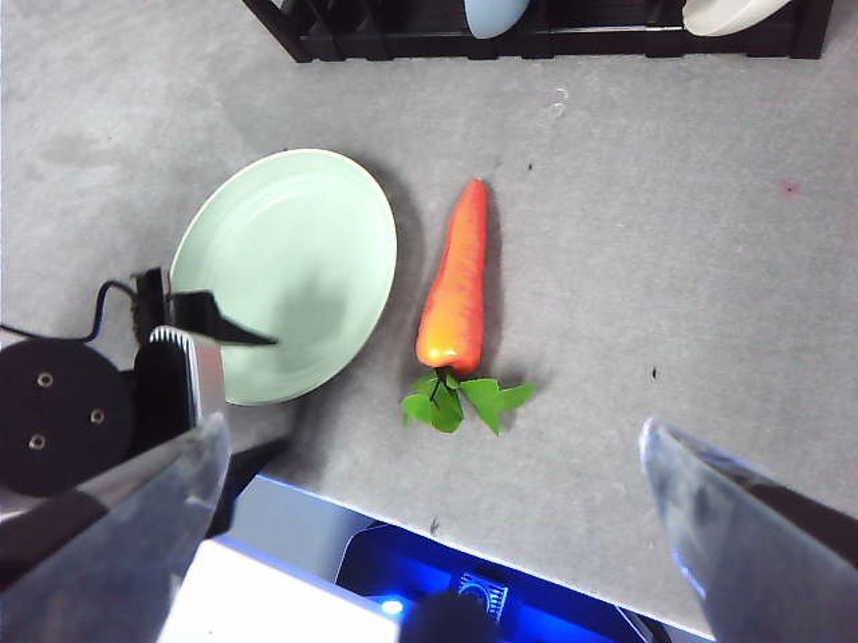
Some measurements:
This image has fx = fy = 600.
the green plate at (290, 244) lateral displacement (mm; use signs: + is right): -118
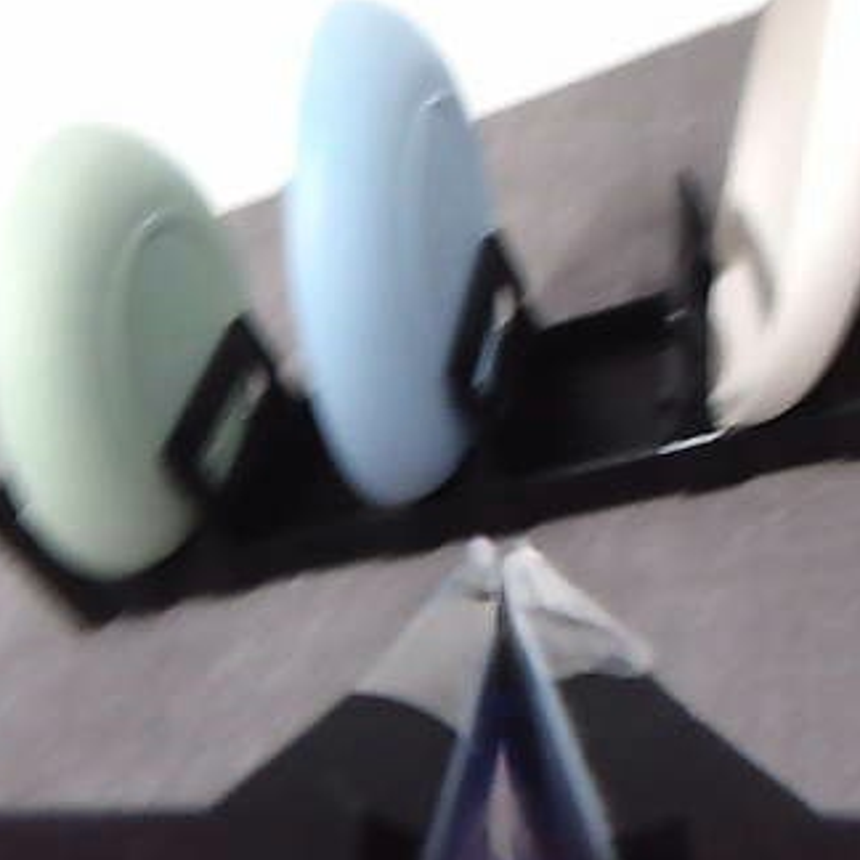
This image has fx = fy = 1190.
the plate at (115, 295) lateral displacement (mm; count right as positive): -148
